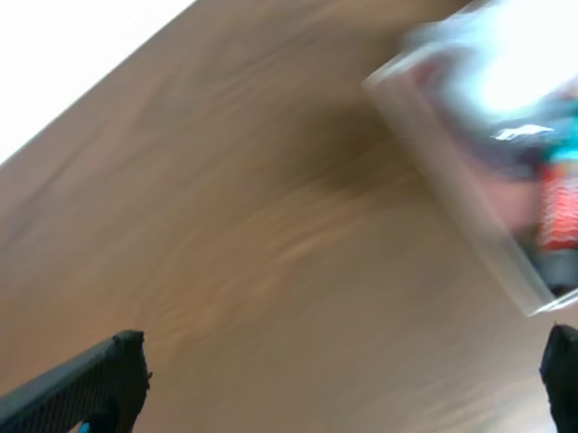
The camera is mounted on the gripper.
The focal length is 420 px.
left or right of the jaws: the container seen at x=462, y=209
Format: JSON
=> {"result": "right"}
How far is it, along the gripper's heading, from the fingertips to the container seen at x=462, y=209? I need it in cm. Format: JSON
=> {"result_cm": 24.2}
